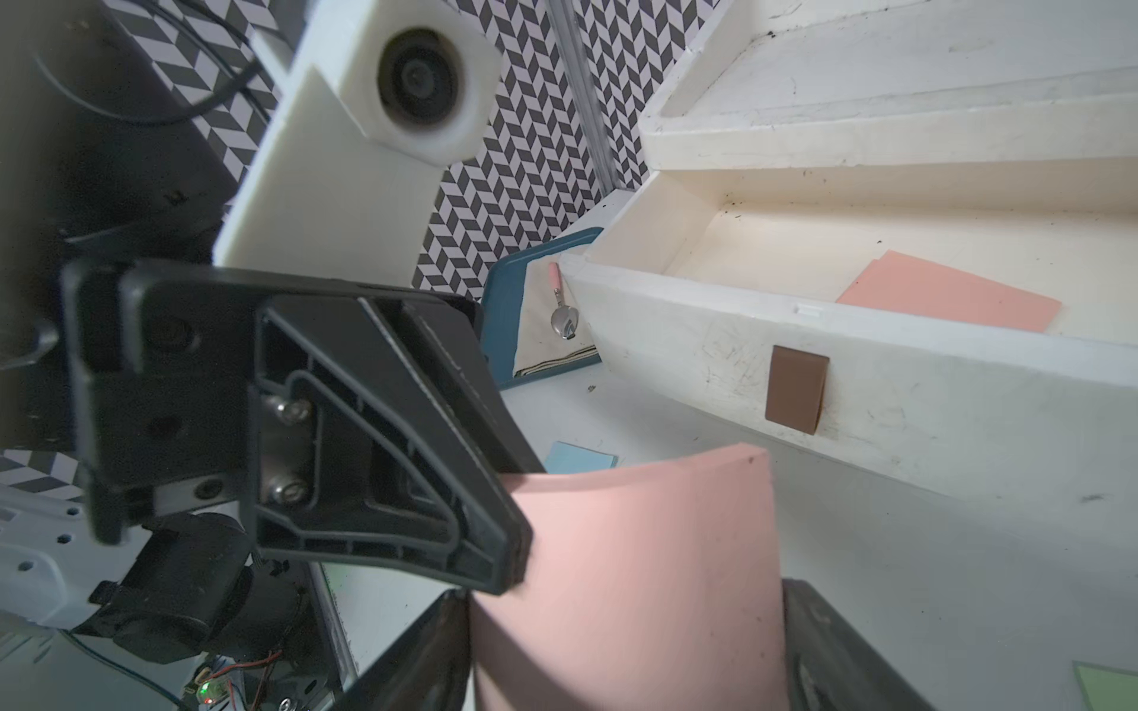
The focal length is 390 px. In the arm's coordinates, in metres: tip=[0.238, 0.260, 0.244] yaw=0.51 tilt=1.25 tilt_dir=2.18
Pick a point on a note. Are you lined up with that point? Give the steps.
Note: at (646, 554)
Where the gripper would land if lowered straight down: (602, 598)
Gap right in the picture ≈ 0.017 m
Gap up in the picture ≈ -0.003 m
Picture right, in the arm's axes = (cos(yaw), sin(yaw)) = (cos(0.51), sin(0.51)) = (0.873, 0.488)
Picture up, in the arm's axes = (-sin(yaw), cos(yaw)) = (-0.488, 0.873)
Move = gap right × picture right + gap up × picture up = 0.017 × (0.873, 0.488) + (-0.003) × (-0.488, 0.873) = (0.016, 0.006) m
New position = tip + move = (0.238, 0.260) + (0.016, 0.006) = (0.254, 0.266) m
Distance to move = √(0.016² + 0.006²) = 0.017 m
Lined up (within 0.02 m)? 0.017 < 0.02, so yes
